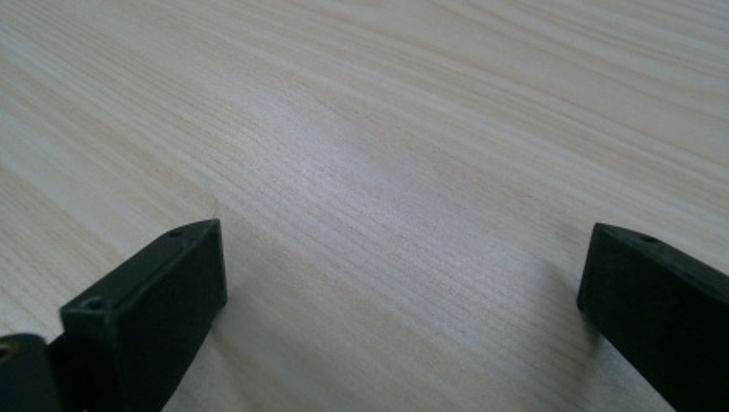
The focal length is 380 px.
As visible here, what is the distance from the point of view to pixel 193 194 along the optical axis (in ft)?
0.37

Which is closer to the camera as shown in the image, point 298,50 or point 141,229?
point 141,229

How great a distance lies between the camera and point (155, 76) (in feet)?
0.44

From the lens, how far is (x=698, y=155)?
118 millimetres

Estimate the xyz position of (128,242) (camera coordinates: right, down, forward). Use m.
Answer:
(-0.067, 0.011, 0.106)

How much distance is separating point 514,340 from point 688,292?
42mm

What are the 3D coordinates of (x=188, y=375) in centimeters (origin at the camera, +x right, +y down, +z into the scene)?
(-4.2, 4.1, 9.0)

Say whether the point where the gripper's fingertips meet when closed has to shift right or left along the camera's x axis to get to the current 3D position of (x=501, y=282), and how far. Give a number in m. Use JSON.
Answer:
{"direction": "right", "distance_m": 0.028}

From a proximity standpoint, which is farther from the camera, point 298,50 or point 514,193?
point 298,50

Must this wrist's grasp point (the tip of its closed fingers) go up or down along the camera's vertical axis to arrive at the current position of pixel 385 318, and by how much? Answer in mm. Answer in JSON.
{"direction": "down", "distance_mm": 22}

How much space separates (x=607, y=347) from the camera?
93 millimetres

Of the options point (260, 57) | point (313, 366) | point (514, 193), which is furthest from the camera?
point (260, 57)

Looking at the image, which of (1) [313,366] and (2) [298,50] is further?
(2) [298,50]

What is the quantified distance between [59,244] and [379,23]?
13.2cm

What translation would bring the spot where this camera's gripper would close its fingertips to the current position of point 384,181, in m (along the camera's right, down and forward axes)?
(-0.003, -0.014, 0.002)

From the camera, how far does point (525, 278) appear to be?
101 mm

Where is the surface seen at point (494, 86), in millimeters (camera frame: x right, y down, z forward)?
(46, -42, 132)

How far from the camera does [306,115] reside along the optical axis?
12.6 centimetres

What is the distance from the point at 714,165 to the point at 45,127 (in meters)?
0.22

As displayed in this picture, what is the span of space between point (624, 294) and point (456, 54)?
0.10 metres

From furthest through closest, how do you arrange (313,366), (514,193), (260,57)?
(260,57), (514,193), (313,366)

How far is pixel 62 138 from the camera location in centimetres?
12.2

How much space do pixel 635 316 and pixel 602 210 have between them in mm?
48

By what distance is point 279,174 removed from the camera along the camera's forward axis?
0.12m

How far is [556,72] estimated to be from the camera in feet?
0.44

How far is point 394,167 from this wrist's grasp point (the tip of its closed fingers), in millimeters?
19

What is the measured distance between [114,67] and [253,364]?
120mm
